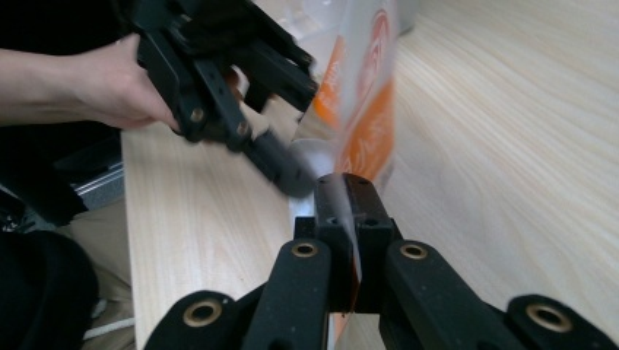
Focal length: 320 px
[request] Now find how far the upright bag at x=365, y=110 is from the surface at x=178, y=226. Report lengths in mm. Roughly is fine.
[reply] 198
[request] Give the depth of the upright bag at x=365, y=110 relative to the camera. Report lengths in mm. Roughly is fine.
[reply] 128
[request] Please give distance of the surface at x=126, y=164 from the surface at x=101, y=263. Report lengths in mm. Roughly is fine.
[reply] 135
[request] Find the depth of the surface at x=101, y=263. Report lengths in mm. Roughly is fine.
[reply] 365
[request] From the viewpoint of this shot, is the surface at x=240, y=22 under 410 millimetres away? Yes or no?
[reply] yes
